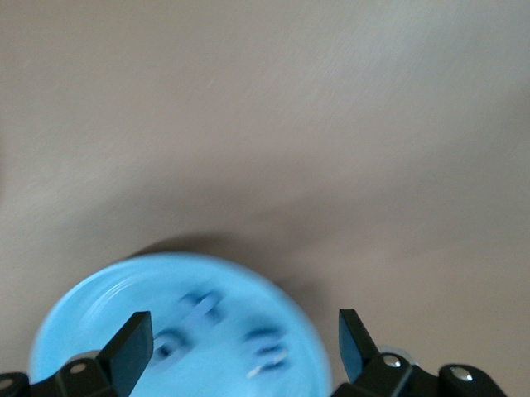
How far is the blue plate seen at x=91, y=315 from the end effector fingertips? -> 4.8 inches.
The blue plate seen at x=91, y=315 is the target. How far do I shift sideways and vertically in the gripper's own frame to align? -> Left: 4.2 inches, then down: 1.0 inches.
